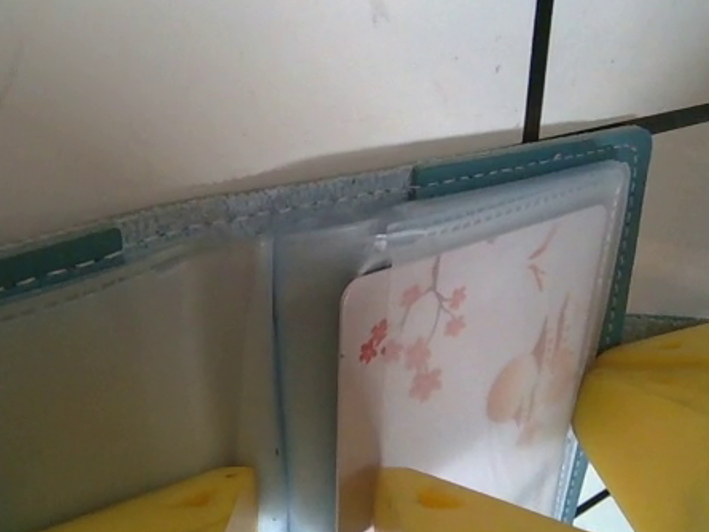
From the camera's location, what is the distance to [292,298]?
0.273ft

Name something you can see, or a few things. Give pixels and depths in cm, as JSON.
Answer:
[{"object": "pale credit card", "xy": [467, 360], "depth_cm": 10.1}]

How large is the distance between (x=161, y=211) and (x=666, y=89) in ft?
0.33

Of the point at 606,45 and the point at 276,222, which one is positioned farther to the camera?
the point at 606,45

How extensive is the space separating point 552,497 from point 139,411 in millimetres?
99

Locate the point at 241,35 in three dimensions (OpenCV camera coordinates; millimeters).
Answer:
(-13, -26, 71)

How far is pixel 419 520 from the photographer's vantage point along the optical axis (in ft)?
0.24

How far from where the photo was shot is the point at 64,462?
74 mm

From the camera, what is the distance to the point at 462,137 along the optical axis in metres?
0.10

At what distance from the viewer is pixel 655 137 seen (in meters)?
0.13

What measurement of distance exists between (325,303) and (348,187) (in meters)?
0.02

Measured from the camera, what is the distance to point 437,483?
8.4 centimetres

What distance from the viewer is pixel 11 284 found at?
0.212 feet

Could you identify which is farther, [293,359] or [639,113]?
[639,113]

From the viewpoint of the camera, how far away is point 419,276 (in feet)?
0.29

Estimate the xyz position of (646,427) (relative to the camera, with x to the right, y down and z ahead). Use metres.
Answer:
(0.051, 0.028, 0.114)
